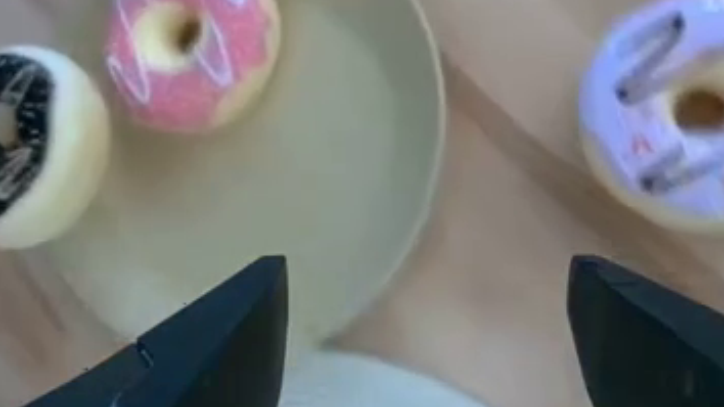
Quick check: fingertips to the pink donut located at (193, 27), along the approach axis, how far in centimetres? Format: JSON
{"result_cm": 19.1}

Is the purple-white donut located at (710, 103) to the gripper's left or to its right? Format: JSON
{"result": "right"}

Compute the x-y correction (end-effector frame, no approach) needed to point the gripper at the pink donut located at (193, 27). Report lengths in centimetres. Format: JSON Use signs: + is right and up.
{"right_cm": -9.0, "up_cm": 1.6}

Tool tip moves 30 cm along its heading. Still short of the purple-white donut located at (710, 103) afterwards? Format: JSON
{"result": false}

